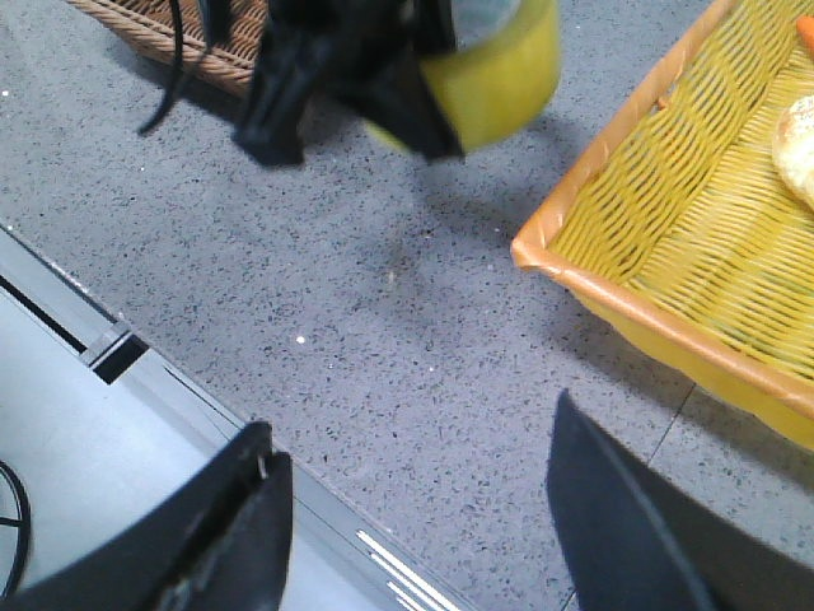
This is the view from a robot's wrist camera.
1. Were the photo printed and hung upside down on a wall, which of the carrot seen at (807, 22) or the bread roll seen at (793, 147) would be seen nearer the ceiling?
the bread roll
2. On which side should I place a label so it sits over the carrot seen at (807, 22), left or right?
right
